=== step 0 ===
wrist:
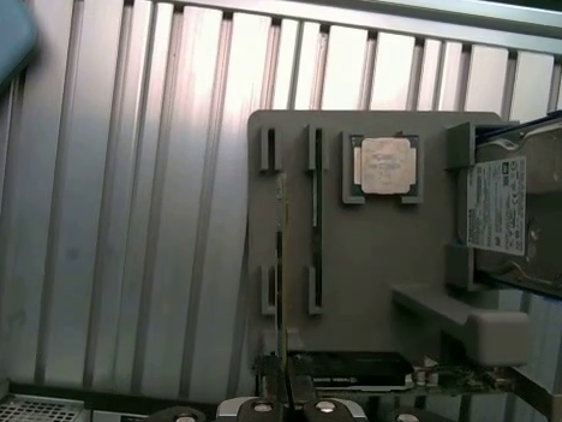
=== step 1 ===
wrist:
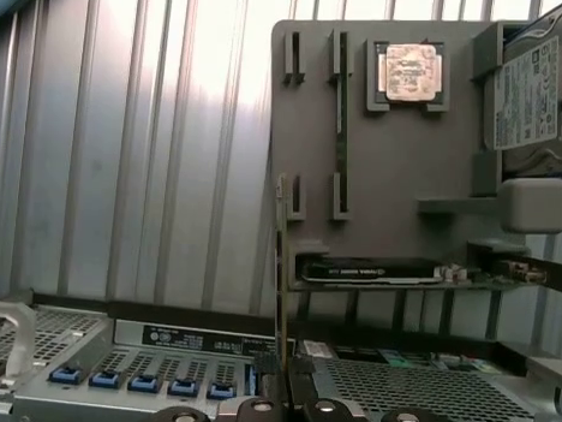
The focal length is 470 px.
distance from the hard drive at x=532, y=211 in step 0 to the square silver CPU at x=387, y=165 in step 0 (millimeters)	114
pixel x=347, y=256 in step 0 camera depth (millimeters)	383
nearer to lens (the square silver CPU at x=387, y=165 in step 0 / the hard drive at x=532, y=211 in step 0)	hard drive
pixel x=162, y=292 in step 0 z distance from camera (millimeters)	377
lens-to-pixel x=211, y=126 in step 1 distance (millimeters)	381
